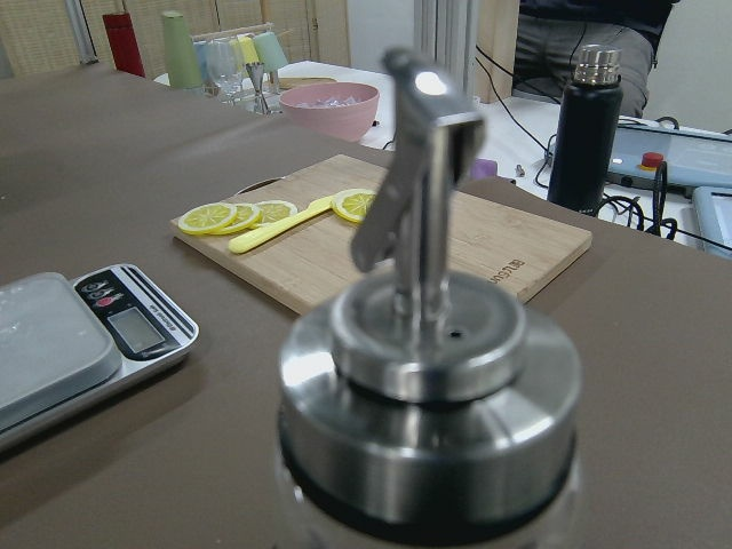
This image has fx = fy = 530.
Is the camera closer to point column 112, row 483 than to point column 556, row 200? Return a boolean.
True
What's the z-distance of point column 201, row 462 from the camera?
Roughly 11.8 in.
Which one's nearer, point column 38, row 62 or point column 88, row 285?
Point column 88, row 285.
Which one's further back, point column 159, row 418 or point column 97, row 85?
Point column 97, row 85.
